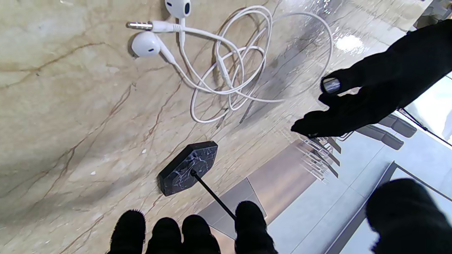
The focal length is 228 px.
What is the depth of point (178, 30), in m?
0.153
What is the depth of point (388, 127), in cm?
103.8
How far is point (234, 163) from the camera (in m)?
0.459
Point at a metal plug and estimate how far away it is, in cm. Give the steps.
Position in the image: (138, 26)
Edges: (125, 26), (152, 26)
Size in pixels = 152 - 125 = 27 px
Physical size ~ 1.7 cm
Depth = focal length * physical size / size in pixels = 228 * 1.7 / 27 = 14.4 cm
